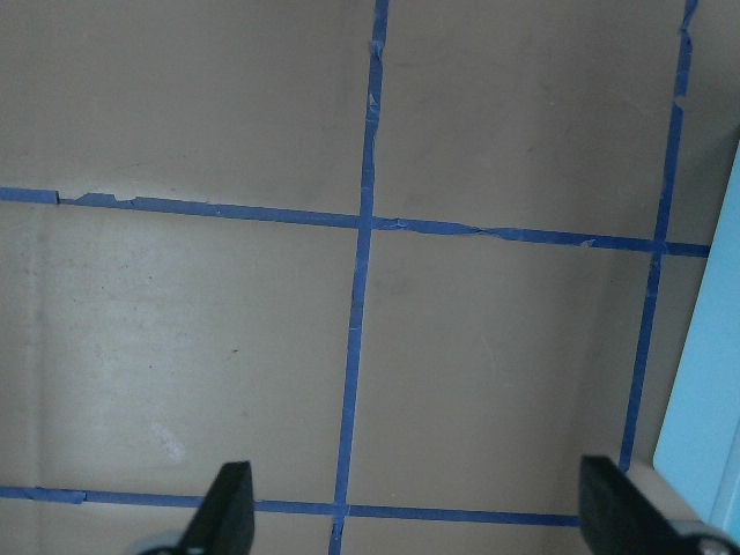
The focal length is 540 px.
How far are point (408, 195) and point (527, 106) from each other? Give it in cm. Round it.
11 cm
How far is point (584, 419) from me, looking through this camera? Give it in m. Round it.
0.45 m
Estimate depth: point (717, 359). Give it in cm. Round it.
40 cm
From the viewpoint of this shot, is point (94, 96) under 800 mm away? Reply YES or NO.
YES
